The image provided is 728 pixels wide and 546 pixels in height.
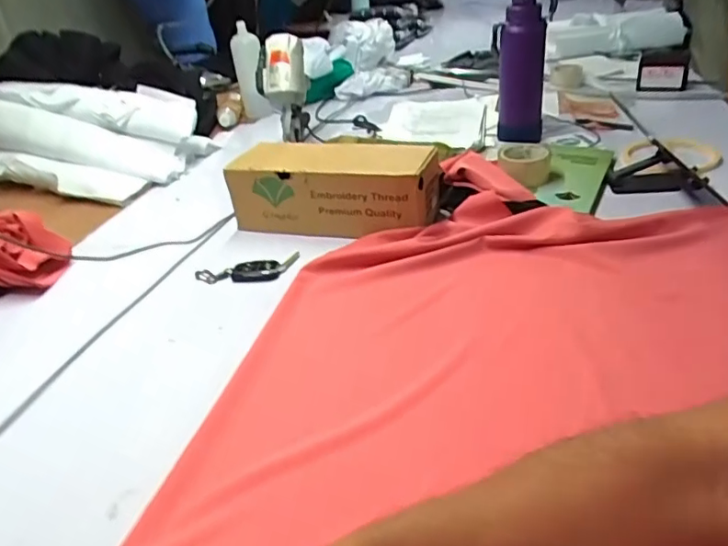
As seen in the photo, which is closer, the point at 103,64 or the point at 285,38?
the point at 285,38

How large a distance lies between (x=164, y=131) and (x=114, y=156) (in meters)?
0.13

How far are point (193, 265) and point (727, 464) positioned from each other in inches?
30.89

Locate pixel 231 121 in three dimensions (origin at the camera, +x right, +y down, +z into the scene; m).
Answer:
(-0.362, -0.412, 1.492)

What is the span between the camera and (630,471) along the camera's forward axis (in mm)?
291

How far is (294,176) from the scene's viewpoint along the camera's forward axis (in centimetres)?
88.1

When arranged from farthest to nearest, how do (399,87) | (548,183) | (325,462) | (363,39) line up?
(363,39), (399,87), (548,183), (325,462)

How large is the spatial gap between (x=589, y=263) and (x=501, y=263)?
0.12 meters

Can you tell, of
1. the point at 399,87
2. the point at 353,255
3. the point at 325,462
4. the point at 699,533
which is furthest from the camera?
the point at 399,87

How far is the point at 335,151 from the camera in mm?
954

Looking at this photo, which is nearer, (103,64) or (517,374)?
(517,374)

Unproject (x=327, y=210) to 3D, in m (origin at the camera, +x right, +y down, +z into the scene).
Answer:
(-0.059, -0.103, 0.892)

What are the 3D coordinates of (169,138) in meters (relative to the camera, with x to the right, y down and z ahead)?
(-0.442, -0.306, 1.244)

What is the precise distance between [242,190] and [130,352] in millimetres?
350

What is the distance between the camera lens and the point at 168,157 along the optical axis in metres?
1.23

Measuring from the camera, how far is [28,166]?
1.17m

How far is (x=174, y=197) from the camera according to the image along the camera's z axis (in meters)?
1.14

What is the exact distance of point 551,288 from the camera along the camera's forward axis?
745 mm

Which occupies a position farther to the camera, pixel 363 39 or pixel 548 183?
pixel 363 39

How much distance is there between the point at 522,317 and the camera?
715 mm

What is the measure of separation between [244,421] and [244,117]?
1.23 m

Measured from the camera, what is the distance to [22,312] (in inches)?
32.53

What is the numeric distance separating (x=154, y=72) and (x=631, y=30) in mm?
1528
